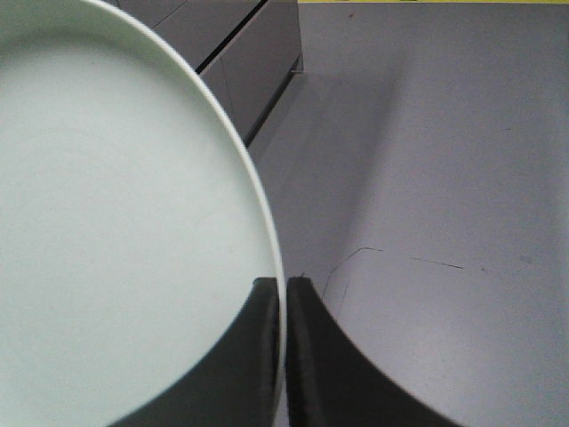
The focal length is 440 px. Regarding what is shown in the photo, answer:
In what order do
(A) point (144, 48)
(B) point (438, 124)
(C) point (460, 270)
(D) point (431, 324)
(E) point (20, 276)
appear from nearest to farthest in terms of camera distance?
(A) point (144, 48) → (E) point (20, 276) → (D) point (431, 324) → (C) point (460, 270) → (B) point (438, 124)

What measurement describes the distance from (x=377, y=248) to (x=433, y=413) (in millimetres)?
1299

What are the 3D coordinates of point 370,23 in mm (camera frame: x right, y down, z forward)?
(508, -1001, 2523)

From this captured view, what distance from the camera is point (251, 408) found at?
61 mm

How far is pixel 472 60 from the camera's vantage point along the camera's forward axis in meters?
2.06

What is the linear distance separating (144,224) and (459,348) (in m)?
1.10

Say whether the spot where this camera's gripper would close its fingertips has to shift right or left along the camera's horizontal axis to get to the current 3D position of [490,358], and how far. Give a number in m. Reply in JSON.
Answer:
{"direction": "right", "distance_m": 0.493}

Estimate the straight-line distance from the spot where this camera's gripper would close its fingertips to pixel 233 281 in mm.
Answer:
23

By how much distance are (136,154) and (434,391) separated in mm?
1052

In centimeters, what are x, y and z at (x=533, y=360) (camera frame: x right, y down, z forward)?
(58.5, 37.6, 102.3)

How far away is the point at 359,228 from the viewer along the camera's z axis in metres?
1.40

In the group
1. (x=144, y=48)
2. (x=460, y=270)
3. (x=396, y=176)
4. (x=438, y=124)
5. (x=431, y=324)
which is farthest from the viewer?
(x=438, y=124)

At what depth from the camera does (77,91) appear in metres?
0.14

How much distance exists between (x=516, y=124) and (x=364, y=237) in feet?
2.63

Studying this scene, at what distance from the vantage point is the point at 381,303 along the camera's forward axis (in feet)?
3.89

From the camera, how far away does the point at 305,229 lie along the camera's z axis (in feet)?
4.66

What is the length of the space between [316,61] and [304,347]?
7.575ft

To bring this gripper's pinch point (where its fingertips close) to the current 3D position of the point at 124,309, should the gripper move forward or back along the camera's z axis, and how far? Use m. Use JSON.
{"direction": "forward", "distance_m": 0.026}

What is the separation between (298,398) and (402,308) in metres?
1.17

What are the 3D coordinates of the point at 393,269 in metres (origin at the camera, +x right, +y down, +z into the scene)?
(0.321, 0.205, 1.262)

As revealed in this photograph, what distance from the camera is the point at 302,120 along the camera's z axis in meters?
1.89

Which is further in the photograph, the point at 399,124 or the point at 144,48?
the point at 399,124

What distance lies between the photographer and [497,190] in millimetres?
1430

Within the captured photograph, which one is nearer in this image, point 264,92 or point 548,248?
point 548,248

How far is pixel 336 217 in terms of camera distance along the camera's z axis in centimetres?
144.5

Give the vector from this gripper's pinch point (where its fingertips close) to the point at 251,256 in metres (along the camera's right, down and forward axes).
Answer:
(-0.009, -0.012, 0.016)

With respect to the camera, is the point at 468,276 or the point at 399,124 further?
the point at 399,124
